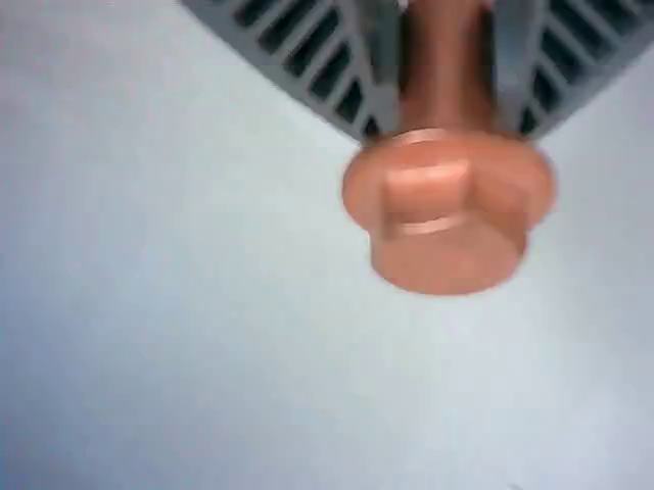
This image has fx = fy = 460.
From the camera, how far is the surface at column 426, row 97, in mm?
71
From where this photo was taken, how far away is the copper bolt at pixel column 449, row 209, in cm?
7.0
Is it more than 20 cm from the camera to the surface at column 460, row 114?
No
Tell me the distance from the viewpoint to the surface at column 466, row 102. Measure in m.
0.070
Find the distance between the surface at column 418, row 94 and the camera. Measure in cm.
7.2
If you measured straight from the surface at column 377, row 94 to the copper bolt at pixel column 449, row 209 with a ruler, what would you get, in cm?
2.0
